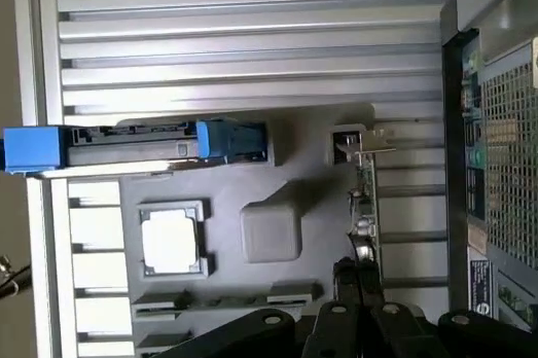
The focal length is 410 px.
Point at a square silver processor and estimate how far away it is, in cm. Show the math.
Position in the image: (174, 254)
Edges: (172, 202), (176, 278)
Size in the image = sqrt((176 - 172)^2 + (278 - 202)^2) = 76 px
Real size ≈ 6.2 cm
Distance = focal length * real size / size in the image = 410 * 6.2 / 76 = 33.4 cm
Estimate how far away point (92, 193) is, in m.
0.34
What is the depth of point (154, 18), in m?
0.34
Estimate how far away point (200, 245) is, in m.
0.33
